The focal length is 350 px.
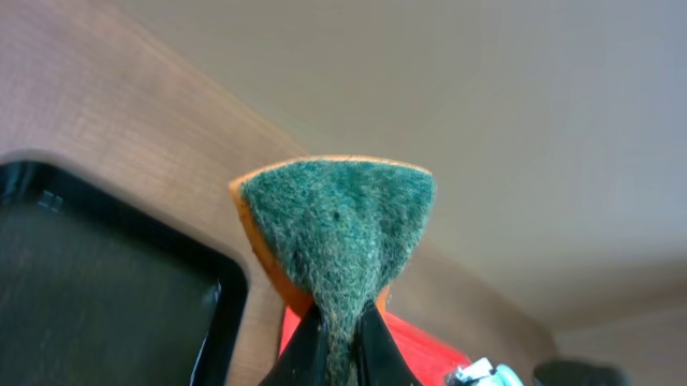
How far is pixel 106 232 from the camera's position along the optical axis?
267 millimetres

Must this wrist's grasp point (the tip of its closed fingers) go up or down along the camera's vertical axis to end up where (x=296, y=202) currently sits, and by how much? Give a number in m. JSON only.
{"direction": "up", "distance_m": 0.032}

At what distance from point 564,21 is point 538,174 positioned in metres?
0.256

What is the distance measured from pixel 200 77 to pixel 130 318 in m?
0.305

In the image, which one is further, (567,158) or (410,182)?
(567,158)

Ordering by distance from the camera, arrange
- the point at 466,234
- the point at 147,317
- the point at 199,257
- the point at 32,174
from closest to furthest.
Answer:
the point at 32,174
the point at 147,317
the point at 199,257
the point at 466,234

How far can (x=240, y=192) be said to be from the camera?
9.8 centimetres

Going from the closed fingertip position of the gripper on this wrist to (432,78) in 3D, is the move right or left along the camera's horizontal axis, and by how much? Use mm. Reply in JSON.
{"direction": "right", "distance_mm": 114}

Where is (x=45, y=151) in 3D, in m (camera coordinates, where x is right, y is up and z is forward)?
(-0.231, 0.033, 0.267)

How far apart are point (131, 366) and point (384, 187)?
0.243 meters

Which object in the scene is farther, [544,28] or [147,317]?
[544,28]

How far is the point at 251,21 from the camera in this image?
0.396m

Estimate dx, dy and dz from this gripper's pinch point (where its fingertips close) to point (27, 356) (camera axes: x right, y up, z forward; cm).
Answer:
(-18.6, -6.2, 10.9)

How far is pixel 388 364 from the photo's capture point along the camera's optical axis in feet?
0.198

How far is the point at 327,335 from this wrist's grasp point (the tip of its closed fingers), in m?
0.016

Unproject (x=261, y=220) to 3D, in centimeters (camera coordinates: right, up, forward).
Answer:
(-2.2, -0.7, 9.3)

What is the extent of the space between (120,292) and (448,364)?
47.7 cm

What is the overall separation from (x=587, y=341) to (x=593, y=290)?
24.3 cm

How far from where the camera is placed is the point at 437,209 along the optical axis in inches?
25.39

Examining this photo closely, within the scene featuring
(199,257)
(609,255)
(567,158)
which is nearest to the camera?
(199,257)

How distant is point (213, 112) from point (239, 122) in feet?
0.125

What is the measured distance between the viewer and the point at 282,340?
334mm

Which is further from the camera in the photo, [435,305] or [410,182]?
[435,305]

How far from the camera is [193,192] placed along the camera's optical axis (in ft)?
1.148

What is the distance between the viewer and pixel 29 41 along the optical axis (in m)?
0.300

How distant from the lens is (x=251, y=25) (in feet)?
1.308

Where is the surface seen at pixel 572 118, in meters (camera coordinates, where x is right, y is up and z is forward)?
(0.324, 0.107, 0.489)
